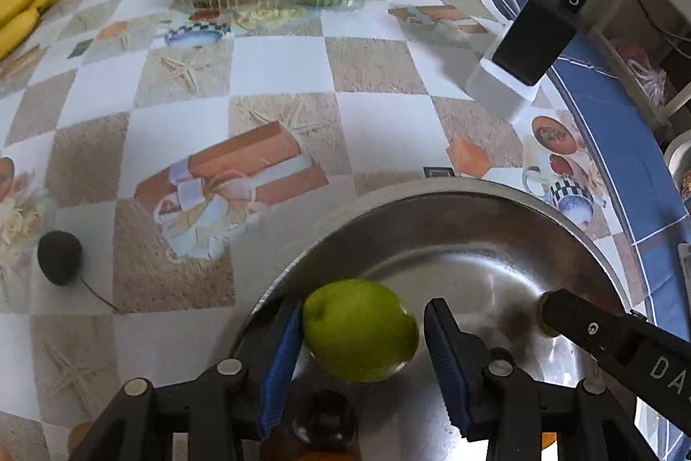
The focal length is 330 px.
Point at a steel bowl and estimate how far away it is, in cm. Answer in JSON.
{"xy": [462, 196], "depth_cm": 15.2}
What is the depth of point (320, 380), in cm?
13.4
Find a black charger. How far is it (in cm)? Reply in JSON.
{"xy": [531, 41], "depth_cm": 17.4}
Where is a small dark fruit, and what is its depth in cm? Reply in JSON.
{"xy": [326, 422], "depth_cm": 11.2}
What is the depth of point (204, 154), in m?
0.164
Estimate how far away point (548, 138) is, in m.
0.232
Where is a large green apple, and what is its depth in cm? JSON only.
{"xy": [361, 329], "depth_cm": 10.4}
